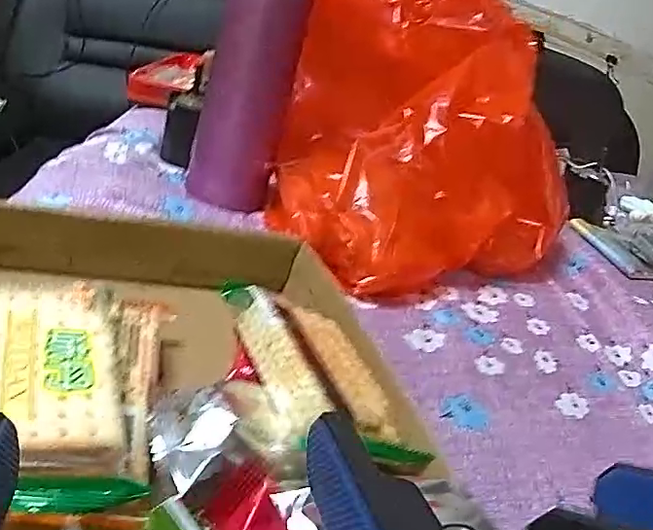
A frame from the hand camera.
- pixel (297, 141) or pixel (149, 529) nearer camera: pixel (149, 529)
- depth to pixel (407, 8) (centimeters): 41
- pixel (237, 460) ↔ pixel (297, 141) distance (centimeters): 34
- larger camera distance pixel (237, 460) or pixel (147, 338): pixel (147, 338)
